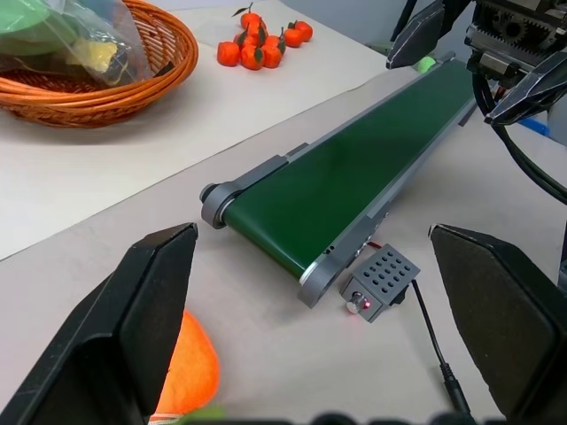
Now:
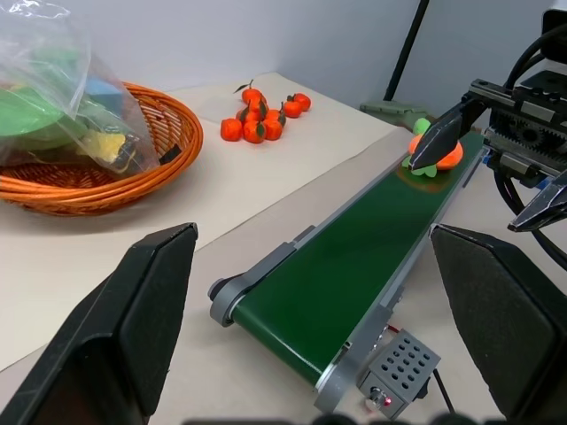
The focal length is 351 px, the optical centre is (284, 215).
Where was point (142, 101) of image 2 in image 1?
[134, 15]
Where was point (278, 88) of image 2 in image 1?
[279, 16]
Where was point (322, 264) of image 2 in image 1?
[313, 177]
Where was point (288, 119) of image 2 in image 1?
[288, 48]
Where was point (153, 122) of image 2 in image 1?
[147, 39]
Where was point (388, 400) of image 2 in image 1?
[367, 304]
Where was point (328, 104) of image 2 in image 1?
[331, 36]
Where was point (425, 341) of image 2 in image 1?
[407, 255]
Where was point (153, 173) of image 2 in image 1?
[146, 84]
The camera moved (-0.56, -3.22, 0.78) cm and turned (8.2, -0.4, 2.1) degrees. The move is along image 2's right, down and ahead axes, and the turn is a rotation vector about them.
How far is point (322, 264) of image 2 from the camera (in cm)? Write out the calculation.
Match in image 1: (313, 177)
Lens distortion: small
With the camera's turn undone = (313, 177) rotated by (-8.2, 0.4, -2.1) degrees = (315, 226)
Shift in y = 226 - 264 = -38 px
Pixels from centre = 226 - 215 = 11 px
Depth = (focal length × move down - pixels from centre × move ahead) / shift = (351 × (-3.22) - 11 × 0.78) / (-38) = (-1130.22 - 8.58) / (-38) = -1138.8 / (-38) = 30.0 cm
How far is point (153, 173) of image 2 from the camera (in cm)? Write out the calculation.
Match in image 1: (146, 84)
Lens distortion: small
With the camera's turn undone = (146, 84) rotated by (-8.2, 0.4, -2.1) degrees = (151, 144)
Shift in y = 144 - 173 = -29 px
Pixels from centre = 144 - 215 = -71 px
Depth = (focal length × move down - pixels from centre × move ahead) / shift = (351 × (-3.22) - (-71) × 0.78) / (-29) = (-1130.22 - (-55.38)) / (-29) = -1074.84 / (-29) = 37.1 cm
